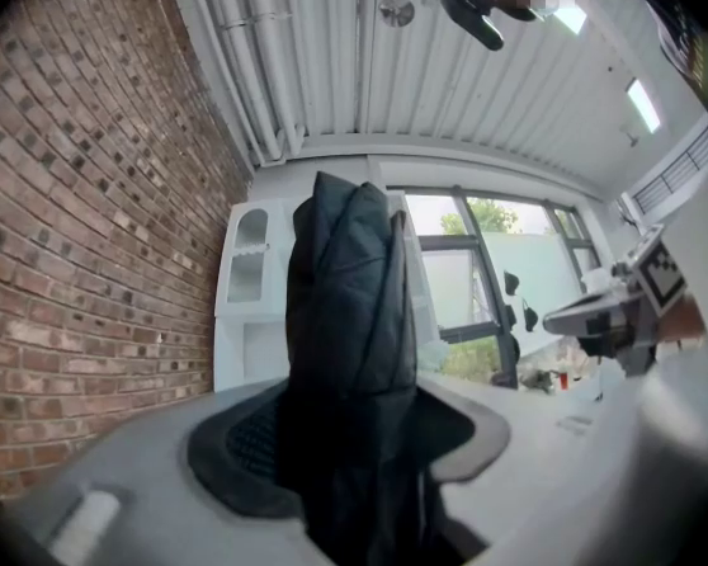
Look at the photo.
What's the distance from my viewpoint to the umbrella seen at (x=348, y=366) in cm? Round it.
Close to 8 centimeters.
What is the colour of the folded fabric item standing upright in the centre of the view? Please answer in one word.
Black
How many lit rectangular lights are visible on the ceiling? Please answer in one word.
Two
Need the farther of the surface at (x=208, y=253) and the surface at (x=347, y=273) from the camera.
The surface at (x=208, y=253), it's more distant.
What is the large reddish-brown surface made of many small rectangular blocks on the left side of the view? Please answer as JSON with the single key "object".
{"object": "brick wall"}
